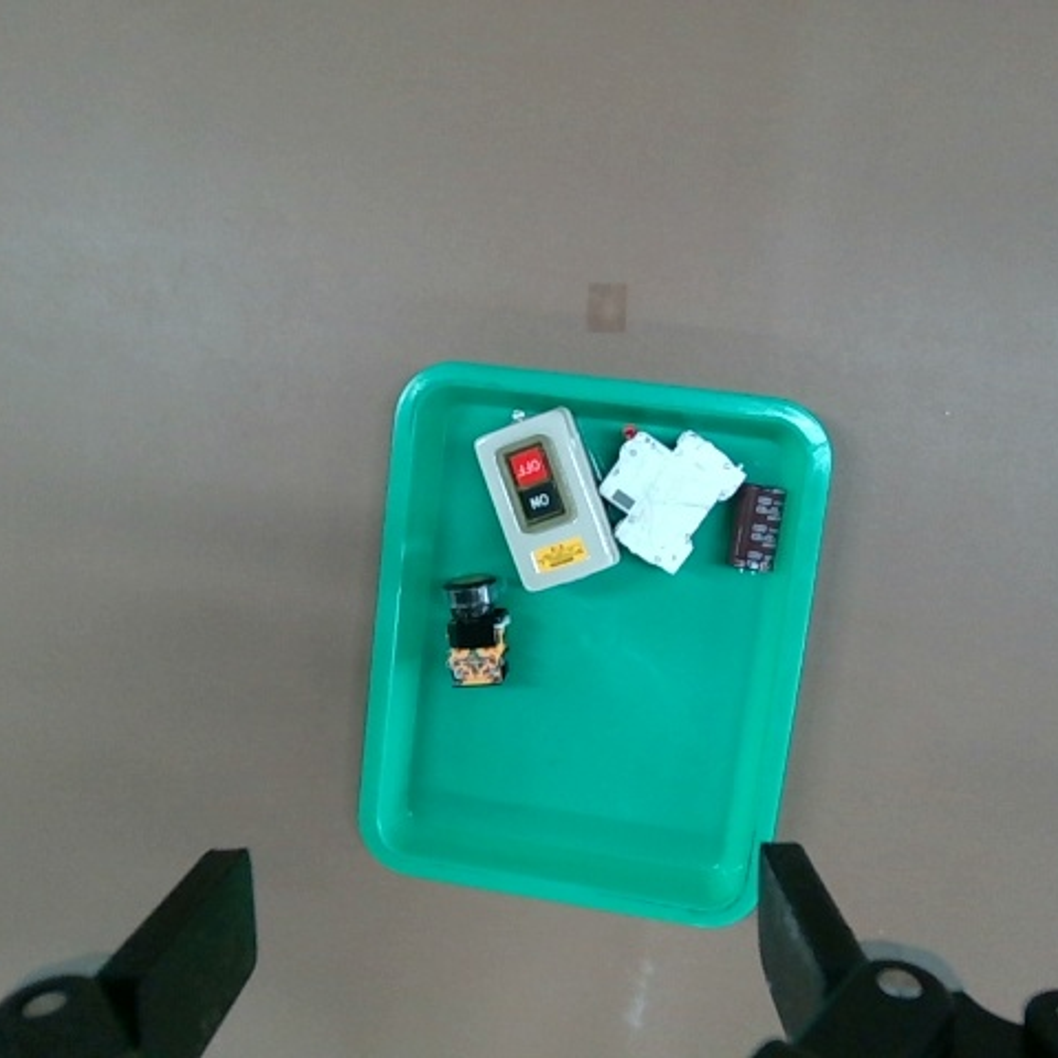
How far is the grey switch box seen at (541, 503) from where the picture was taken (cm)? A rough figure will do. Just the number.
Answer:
49
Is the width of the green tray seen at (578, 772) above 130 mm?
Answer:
Yes
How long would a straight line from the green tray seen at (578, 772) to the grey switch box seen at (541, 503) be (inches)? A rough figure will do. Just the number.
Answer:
7
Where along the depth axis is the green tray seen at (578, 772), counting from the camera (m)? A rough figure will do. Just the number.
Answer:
0.56
